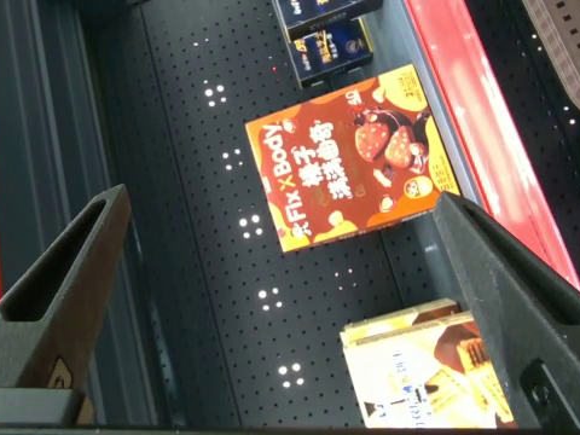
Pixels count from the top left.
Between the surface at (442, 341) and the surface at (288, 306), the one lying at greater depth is the surface at (288, 306).
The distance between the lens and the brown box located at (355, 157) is 379mm.
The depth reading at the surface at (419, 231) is 563mm.
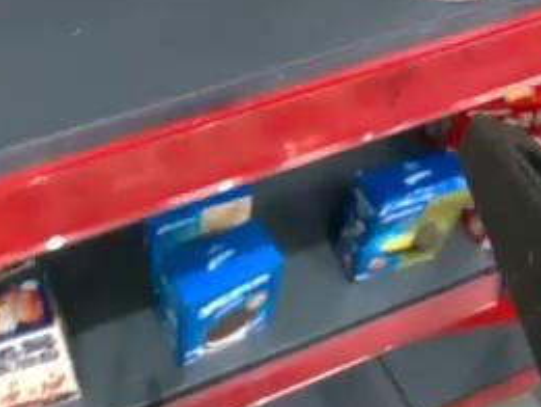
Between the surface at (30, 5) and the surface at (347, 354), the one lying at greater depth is the surface at (347, 354).
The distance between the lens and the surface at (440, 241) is 740mm.
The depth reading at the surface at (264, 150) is 324mm.
